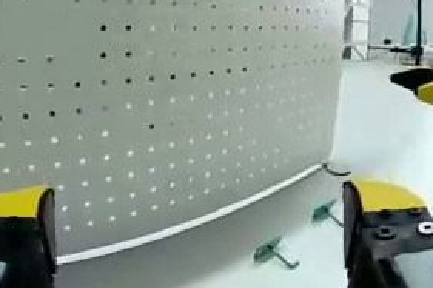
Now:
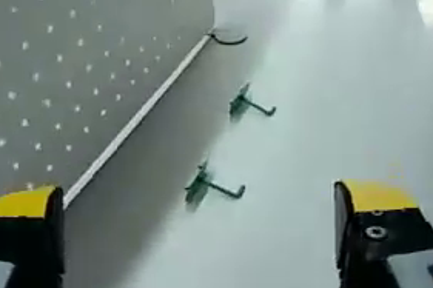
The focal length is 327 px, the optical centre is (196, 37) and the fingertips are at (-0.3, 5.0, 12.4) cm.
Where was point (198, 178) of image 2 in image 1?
[268, 246]
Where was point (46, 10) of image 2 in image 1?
[210, 105]
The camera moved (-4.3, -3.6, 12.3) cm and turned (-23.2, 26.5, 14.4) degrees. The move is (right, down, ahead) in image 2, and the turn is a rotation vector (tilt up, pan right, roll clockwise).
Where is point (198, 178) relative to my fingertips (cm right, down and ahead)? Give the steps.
Same point in image 1: (268, 246)
Lens distortion: too large to triangulate
Depth by eye ≈ 26.6 cm
Right of the camera ≈ 0.2 cm
Down from the camera ≈ 12.3 cm
From the fingertips = (right, down, depth) − fingertips = (0.2, 12.3, 26.6) − (-0.3, 5.0, 12.4) = (0.5, 7.3, 14.2) cm
Would the fingertips close on that exact spot? no
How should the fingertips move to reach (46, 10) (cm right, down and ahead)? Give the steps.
Same point in image 1: (210, 105)
Lens distortion: too large to triangulate
Depth by eye ≈ 22.1 cm
Right of the camera ≈ -10.9 cm
Down from the camera ≈ -2.0 cm
From the fingertips = (right, down, depth) − fingertips = (-10.9, -2.0, 22.1) − (-0.3, 5.0, 12.4) = (-10.6, -7.0, 9.7) cm
Would the fingertips close on that exact spot? no
